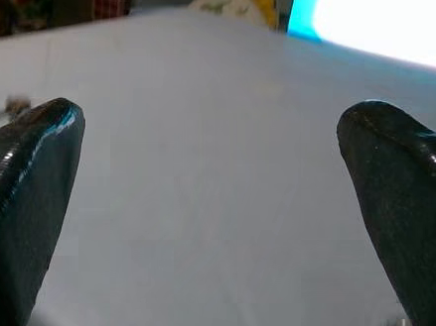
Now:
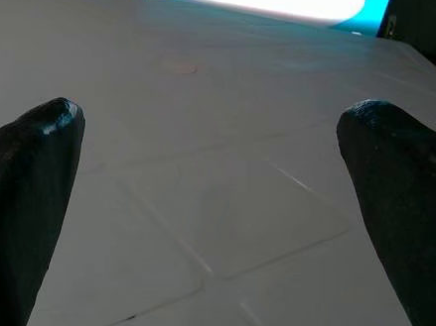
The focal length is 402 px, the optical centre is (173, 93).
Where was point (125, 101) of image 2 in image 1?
[202, 110]
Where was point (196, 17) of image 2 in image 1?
[316, 55]
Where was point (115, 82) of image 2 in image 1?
[201, 96]
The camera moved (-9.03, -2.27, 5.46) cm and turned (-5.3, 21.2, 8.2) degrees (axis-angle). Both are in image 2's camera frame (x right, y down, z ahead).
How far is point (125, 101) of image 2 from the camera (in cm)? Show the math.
Match in image 1: (202, 110)
Lens distortion: small
Corrected for the turn = (202, 110) rotated by (5.3, -21.2, -8.2) degrees = (49, 79)
Shift in x = 49 - 125 = -76 px
Pixels from centre = 49 - 173 = -124 px
Depth = (focal length · move right - pixels from centre · move ahead) / shift = (402 · (-9.03) - (-124) · 5.46) / (-76) = (-3630.06 - (-677.04)) / (-76) = -2953.02 / (-76) = 38.9 cm
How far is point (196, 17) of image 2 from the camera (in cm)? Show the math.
Match in image 1: (316, 55)
Lens distortion: small
Corrected for the turn = (316, 55) rotated by (5.3, -21.2, -8.2) degrees = (154, 11)
Shift in x = 154 - 196 = -42 px
Pixels from centre = 154 - 173 = -19 px
Depth = (focal length · move right - pixels from centre · move ahead) / shift = (402 · (-9.03) - (-19) · 5.46) / (-42) = (-3630.06 - (-103.74)) / (-42) = -3526.32 / (-42) = 84.0 cm
